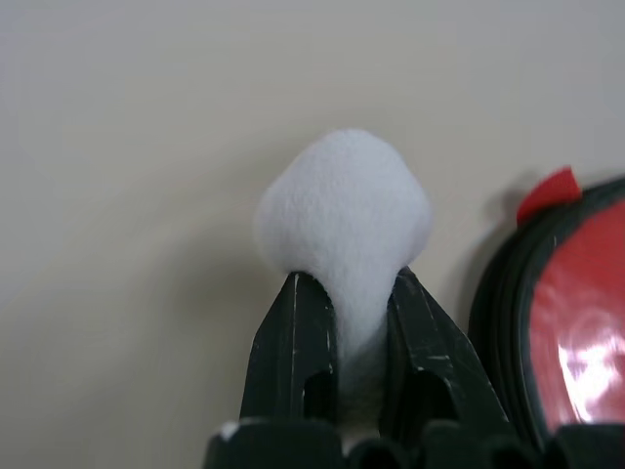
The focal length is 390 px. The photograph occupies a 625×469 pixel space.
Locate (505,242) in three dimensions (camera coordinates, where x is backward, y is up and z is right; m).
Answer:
(-0.150, -0.002, 0.077)

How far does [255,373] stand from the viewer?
6.1 centimetres

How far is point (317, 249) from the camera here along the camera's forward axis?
0.072 metres

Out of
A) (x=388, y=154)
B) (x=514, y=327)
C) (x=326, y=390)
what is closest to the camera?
(x=326, y=390)

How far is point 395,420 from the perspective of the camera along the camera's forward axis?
0.065 meters

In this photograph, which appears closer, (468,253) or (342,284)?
(342,284)

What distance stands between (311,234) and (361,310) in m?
0.017

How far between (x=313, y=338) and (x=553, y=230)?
0.386 ft

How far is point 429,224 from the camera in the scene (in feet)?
0.286

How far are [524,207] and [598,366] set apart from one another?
0.202ft

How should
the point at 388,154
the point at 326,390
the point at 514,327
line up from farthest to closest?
the point at 514,327 → the point at 388,154 → the point at 326,390

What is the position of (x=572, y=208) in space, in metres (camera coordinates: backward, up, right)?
(-0.143, 0.011, 0.099)

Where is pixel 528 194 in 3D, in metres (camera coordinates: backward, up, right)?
(-0.151, 0.017, 0.087)

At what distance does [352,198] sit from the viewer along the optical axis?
0.243 ft

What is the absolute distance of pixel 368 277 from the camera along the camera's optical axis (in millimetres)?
69

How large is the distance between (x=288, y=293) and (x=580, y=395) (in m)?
0.118

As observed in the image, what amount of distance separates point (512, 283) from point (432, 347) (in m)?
0.086

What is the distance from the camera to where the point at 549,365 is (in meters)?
0.127

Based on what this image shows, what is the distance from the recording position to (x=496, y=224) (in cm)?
15.6

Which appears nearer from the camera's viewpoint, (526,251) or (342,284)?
(342,284)

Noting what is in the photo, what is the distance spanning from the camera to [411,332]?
63mm

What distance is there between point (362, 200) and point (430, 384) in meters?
0.035

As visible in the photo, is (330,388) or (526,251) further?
(526,251)
